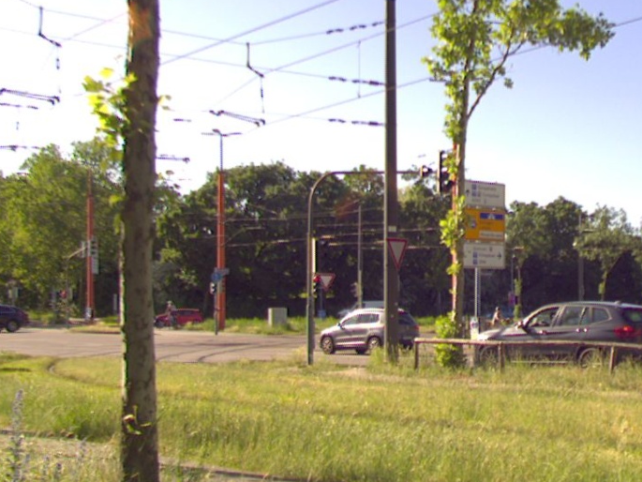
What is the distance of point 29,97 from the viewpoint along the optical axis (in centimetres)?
1825

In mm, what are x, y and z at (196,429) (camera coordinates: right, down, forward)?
(-1247, 1922, 10002)

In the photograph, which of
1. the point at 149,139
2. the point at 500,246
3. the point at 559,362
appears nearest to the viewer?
the point at 149,139

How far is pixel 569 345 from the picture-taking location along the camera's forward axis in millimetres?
16575

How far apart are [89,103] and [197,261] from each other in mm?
75690

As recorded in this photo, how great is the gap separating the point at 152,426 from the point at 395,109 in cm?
1315

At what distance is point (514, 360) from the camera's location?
17980 millimetres

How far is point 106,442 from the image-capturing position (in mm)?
10364

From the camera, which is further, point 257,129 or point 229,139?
point 229,139

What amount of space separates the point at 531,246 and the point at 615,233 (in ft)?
38.8

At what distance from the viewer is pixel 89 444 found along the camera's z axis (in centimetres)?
1045

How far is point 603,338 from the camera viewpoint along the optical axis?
1865 cm

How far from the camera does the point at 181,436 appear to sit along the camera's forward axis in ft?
31.9

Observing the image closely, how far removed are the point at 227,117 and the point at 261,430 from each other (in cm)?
1178

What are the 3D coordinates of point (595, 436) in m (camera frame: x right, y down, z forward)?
(3.02, 2.08, 9.84)

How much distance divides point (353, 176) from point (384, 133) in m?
3.66

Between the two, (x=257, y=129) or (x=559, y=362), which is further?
(x=257, y=129)

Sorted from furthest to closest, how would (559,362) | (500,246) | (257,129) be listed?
(500,246)
(257,129)
(559,362)

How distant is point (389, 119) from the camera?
21.7 m

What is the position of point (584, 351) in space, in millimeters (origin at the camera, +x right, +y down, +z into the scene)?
(4800, 1930, 16350)

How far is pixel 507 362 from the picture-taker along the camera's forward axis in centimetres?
2077

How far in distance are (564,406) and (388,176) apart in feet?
45.2
